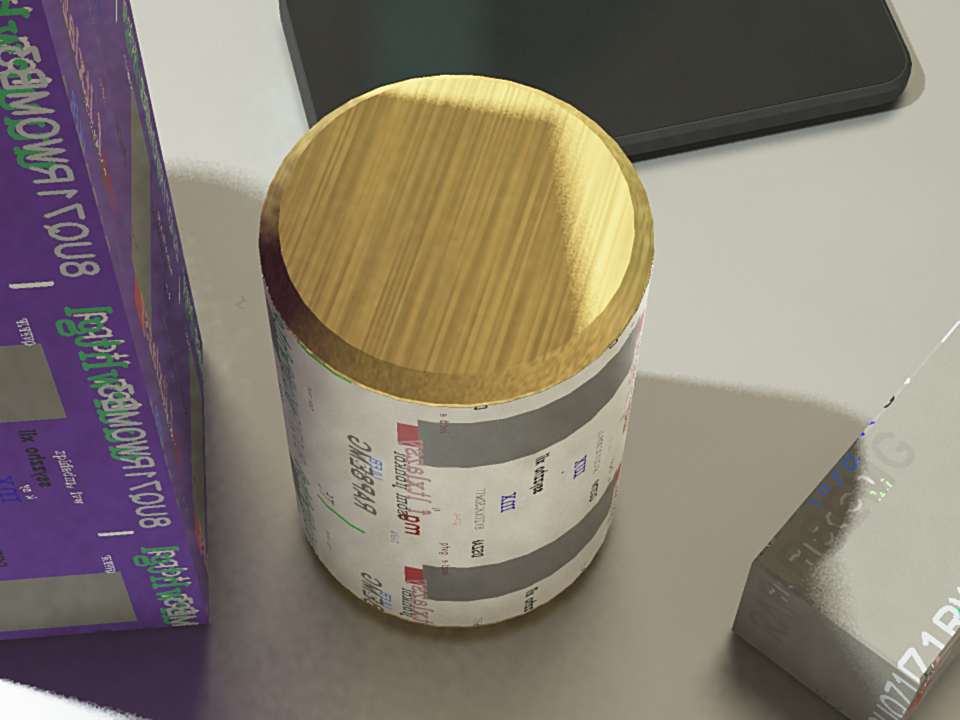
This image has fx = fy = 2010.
distance camera the can located at <456, 341>
A) 55.2 cm
B) 36.0 cm
B) 36.0 cm
Tell me which of point <253, 280> and point <853, 574> is more distant from the lens.
A) point <253, 280>
B) point <853, 574>
A) point <253, 280>
Estimate how far from the lens point <523, 238> is.
A) 37.1 cm
B) 22.5 cm
C) 13.7 cm
D) 61.2 cm
A) 37.1 cm
How far from the camera would you say point <309, 435> is?
A) 39.8 cm
B) 20.1 cm
C) 156.1 cm
D) 78.8 cm
A) 39.8 cm
In this picture, how far from the camera is point <190, 631>?
A) 65.4 cm
B) 95.3 cm
C) 30.8 cm
D) 44.9 cm
D) 44.9 cm
Next, the distance between the can located at <456, 341> and point <29, 285>.
A) 10.9 cm
B) 7.7 cm
B) 7.7 cm
Calculate the distance from point <619, 4> to point <253, 280>.
A) 6.8 cm
B) 12.4 cm
B) 12.4 cm
